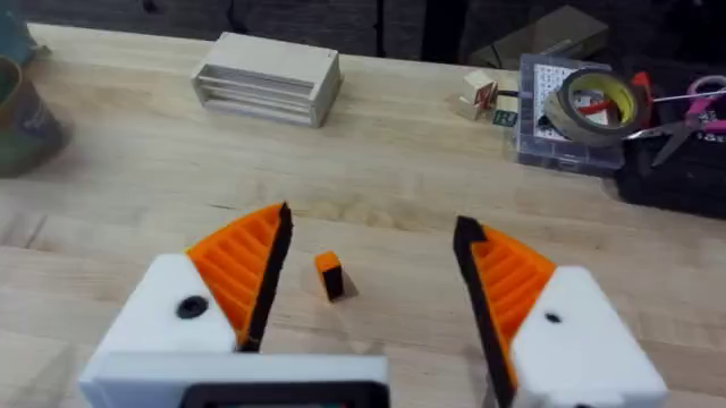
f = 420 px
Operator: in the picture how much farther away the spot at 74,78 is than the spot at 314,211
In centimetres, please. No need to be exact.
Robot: 13 cm.
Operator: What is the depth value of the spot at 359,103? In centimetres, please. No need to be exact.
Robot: 62 cm.
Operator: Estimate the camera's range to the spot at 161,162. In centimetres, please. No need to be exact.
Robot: 56 cm.
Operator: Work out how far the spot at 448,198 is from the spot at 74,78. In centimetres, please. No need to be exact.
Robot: 61 cm.
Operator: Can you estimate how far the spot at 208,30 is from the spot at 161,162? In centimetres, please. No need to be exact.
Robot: 189 cm.
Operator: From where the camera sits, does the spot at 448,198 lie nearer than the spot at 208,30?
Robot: Yes.
